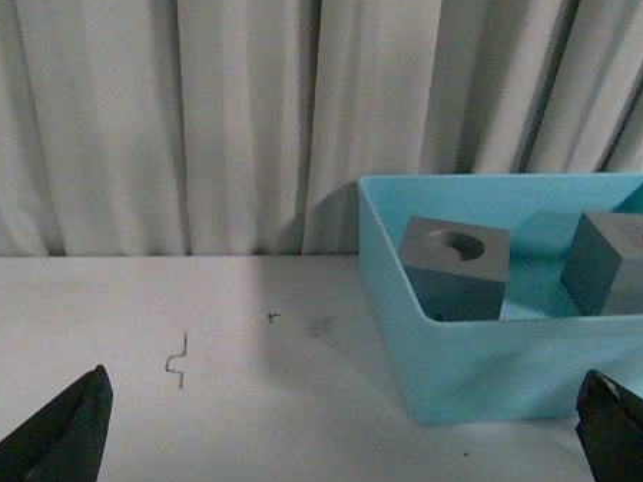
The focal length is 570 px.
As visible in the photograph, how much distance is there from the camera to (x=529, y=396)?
1.390 feet

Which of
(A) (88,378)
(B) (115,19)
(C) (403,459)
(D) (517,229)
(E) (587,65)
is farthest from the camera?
(D) (517,229)

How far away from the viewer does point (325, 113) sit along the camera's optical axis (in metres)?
0.535

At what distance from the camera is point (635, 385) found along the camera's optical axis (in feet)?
1.426

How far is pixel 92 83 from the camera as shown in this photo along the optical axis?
1.641 feet

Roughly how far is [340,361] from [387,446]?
95mm

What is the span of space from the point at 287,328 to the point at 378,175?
0.590ft

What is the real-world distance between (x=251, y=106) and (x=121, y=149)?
0.133 m

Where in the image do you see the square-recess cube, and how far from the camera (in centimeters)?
[640, 259], 49.9 centimeters

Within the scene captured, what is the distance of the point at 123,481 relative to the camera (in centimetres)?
37.4

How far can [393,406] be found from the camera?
17.69 inches

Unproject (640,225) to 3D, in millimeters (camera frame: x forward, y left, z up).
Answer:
(555, -298, 14)

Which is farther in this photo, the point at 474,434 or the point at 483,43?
the point at 483,43

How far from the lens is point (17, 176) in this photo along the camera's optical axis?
0.552m

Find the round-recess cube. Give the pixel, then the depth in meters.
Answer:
(454, 268), 0.465 meters

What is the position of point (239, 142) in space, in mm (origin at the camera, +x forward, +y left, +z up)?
(547, 79, 95)

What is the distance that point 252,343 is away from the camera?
503 millimetres

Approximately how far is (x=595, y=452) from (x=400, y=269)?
13.14 inches

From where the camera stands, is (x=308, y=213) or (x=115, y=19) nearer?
(x=115, y=19)
